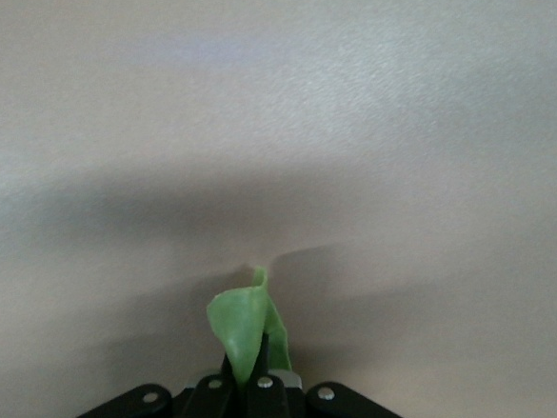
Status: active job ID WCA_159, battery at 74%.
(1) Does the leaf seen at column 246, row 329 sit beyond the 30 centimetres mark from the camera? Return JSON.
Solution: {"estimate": false}
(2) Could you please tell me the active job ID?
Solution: WCA_159
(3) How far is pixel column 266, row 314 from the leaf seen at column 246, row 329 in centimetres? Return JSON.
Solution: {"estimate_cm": 2.1}
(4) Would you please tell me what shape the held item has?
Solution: It is curved and folded, narrowing towards the gripper.
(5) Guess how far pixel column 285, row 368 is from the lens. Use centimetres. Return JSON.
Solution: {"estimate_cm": 14.5}
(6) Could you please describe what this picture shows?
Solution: A gripper at the bottom of the view is holding a small, thin, leaf-like item in front of a plain, softly shadowed surface.
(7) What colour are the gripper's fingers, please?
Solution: They are black.
